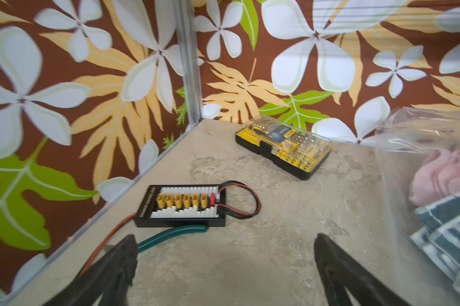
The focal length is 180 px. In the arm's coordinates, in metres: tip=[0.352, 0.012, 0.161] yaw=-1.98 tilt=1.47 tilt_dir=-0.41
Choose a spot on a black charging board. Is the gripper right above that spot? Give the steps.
Black charging board: at (181, 205)
Going straight down, the gripper lands: below the picture
Gap right in the picture ≈ -0.077 m
Gap up in the picture ≈ 0.140 m
Picture right, in the arm's axes = (cos(yaw), sin(yaw)) = (cos(-1.98), sin(-1.98)) = (-0.398, -0.917)
Picture up, in the arm's axes = (-sin(yaw), cos(yaw)) = (0.917, -0.398)
Move = gap right * picture right + gap up * picture up = -0.077 * (-0.398, -0.917) + 0.140 * (0.917, -0.398) = (0.159, 0.015) m
Target = tip + move = (0.352, 0.012) + (0.159, 0.015) = (0.511, 0.027) m
Distance to move = sqrt(0.159^2 + 0.015^2) = 0.160 m
Lined up (within 0.02 m)? 0.160 >= 0.02, so no
